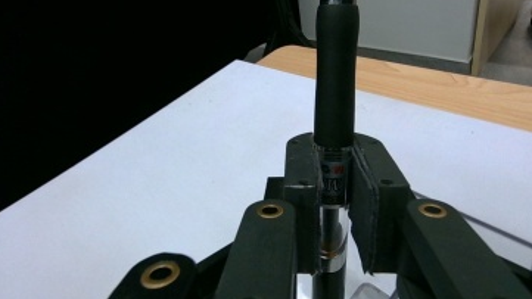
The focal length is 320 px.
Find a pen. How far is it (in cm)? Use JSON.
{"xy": [336, 11], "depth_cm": 8.9}
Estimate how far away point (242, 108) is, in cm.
36.9
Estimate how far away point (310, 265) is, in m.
0.081
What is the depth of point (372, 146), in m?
0.101
